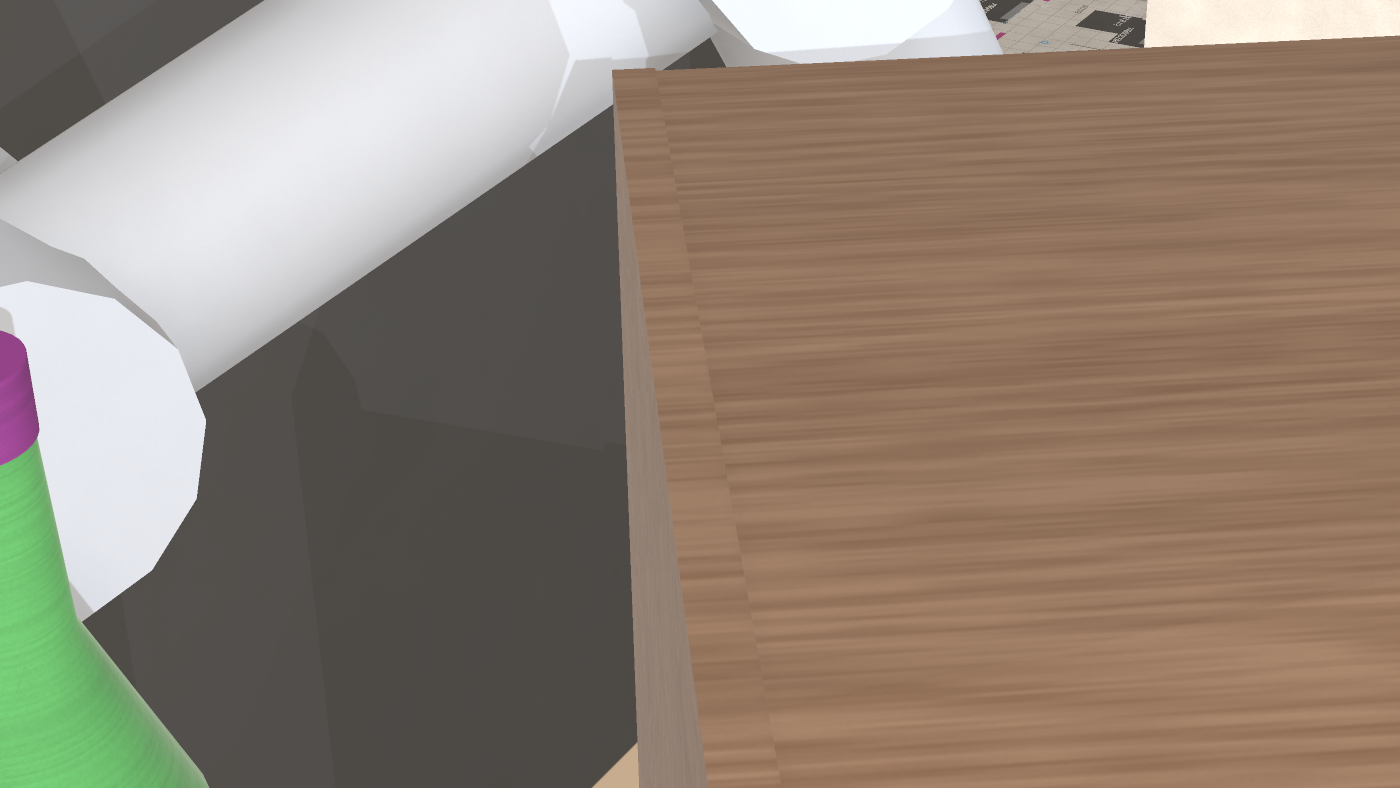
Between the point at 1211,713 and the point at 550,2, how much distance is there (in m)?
0.312

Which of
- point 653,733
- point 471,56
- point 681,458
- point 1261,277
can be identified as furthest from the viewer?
point 471,56

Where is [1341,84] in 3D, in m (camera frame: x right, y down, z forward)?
(0.142, -0.068, 0.547)

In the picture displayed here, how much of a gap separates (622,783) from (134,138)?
1.120 ft

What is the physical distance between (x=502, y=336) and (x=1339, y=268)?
0.698 metres

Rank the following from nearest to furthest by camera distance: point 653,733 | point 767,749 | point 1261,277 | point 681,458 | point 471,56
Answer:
1. point 767,749
2. point 681,458
3. point 1261,277
4. point 653,733
5. point 471,56

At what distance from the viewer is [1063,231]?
48.4 cm

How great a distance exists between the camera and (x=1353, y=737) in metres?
0.341

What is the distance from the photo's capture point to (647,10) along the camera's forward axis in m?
0.616

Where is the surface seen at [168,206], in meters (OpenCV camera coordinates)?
(-0.124, -0.044, 0.581)

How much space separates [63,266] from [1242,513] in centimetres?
29.2

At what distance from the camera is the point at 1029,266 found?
471mm

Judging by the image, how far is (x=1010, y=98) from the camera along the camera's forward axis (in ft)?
1.783

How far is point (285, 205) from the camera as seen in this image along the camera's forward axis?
0.589m

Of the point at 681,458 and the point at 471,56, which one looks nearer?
the point at 681,458

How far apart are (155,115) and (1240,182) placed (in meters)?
0.255

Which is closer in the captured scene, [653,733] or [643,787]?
[653,733]

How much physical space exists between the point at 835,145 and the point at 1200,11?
0.684 m

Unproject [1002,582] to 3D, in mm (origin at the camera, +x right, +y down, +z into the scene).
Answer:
(46, 29, 376)

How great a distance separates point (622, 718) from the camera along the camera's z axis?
1.328 m

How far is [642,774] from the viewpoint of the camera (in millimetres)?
625

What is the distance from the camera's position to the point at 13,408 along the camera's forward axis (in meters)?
0.479
